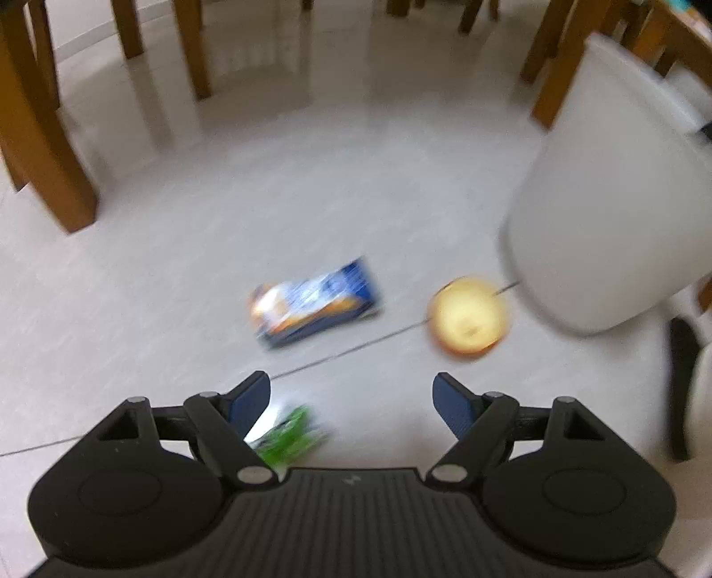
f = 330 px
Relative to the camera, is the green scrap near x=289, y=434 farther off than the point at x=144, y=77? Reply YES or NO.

NO.

